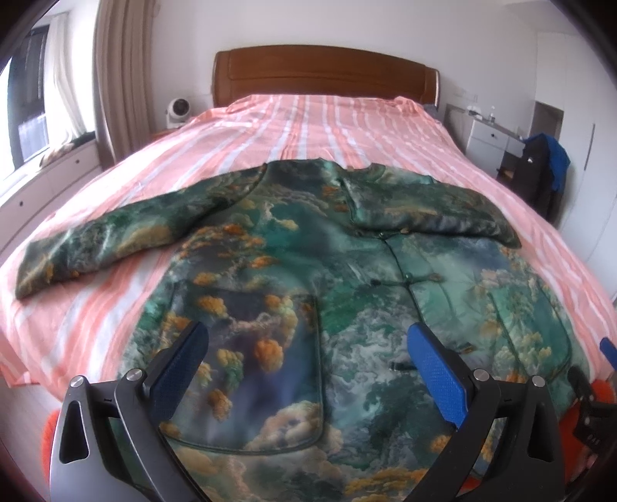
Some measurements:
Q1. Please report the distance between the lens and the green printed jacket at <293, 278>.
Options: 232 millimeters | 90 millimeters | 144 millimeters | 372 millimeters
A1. 232 millimeters

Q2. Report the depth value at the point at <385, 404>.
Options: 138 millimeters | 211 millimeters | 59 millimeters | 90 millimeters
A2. 138 millimeters

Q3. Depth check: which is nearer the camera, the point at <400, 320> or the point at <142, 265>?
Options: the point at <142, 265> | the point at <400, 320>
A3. the point at <400, 320>

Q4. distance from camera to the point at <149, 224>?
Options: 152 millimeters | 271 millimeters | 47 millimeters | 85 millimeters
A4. 271 millimeters

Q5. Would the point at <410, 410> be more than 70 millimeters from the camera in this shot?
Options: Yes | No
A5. Yes

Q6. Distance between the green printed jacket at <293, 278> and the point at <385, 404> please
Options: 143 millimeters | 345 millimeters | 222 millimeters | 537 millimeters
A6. 143 millimeters

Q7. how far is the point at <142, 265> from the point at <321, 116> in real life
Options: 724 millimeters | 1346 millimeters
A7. 1346 millimeters

